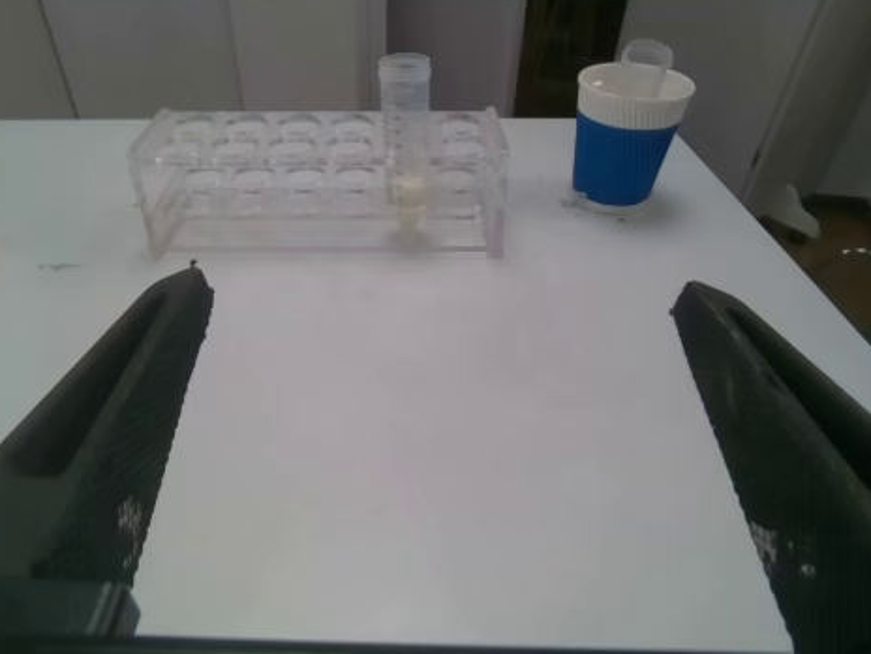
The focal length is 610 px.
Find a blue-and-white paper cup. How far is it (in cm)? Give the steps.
Pixel: (644, 124)
Endpoints: (628, 208), (637, 64)
Size in the image = √((637 - 628)² + (208 - 64)²) = 144 px
Physical size ≈ 10.2 cm
Distance from the camera = focal length × physical size / size in the image = 610 × 10.2 / 144 = 43.2 cm
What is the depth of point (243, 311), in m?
0.369
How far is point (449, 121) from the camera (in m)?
0.417
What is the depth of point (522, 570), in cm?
24.1
